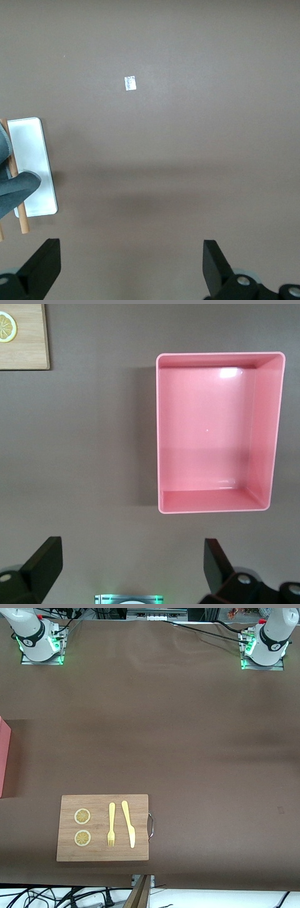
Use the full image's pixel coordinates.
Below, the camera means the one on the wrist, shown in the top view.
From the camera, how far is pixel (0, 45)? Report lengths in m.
0.544 meters
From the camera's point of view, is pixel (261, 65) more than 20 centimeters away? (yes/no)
yes
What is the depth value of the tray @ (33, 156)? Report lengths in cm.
57.5 centimeters
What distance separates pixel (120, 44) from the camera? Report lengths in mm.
539 millimeters
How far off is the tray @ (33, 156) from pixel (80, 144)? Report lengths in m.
0.117 meters
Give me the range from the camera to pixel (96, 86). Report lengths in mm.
553 millimeters
